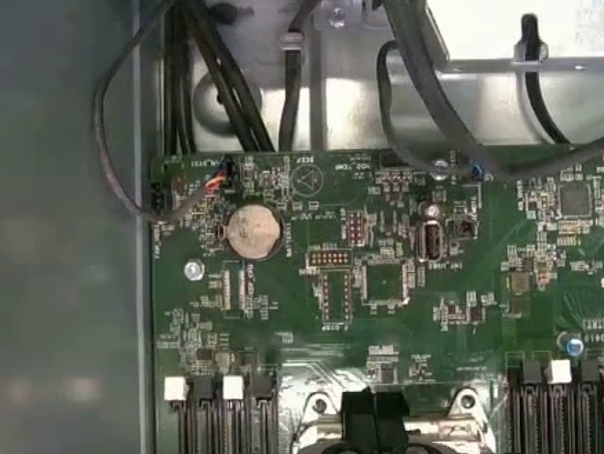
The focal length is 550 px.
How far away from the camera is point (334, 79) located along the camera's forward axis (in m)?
0.224

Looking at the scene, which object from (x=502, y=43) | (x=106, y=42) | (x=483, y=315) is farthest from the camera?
(x=483, y=315)

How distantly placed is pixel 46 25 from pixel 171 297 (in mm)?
107

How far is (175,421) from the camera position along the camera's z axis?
214mm

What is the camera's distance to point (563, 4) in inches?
4.83

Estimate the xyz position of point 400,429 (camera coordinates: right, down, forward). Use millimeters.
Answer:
(23, 48, 129)

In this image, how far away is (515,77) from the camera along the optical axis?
217 millimetres

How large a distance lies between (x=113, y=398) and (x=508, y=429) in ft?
0.471

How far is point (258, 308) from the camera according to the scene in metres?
0.213

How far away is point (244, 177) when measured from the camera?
0.698 feet

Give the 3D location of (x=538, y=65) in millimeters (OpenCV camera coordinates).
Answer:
(59, -40, 129)

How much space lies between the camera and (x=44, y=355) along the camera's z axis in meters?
0.146

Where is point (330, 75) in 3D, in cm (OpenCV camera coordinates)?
(1.2, -6.3, 22.4)

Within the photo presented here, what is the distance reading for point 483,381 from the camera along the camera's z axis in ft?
0.676

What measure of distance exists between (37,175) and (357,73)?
131 millimetres

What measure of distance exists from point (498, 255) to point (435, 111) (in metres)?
0.082

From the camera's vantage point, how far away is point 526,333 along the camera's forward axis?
205 millimetres

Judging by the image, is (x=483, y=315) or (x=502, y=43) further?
(x=483, y=315)

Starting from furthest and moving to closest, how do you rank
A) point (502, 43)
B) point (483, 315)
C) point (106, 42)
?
point (483, 315), point (106, 42), point (502, 43)

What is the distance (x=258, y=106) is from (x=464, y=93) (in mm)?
85

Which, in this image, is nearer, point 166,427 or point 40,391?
point 40,391

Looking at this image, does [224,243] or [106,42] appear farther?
[224,243]

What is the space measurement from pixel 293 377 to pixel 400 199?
0.261 feet
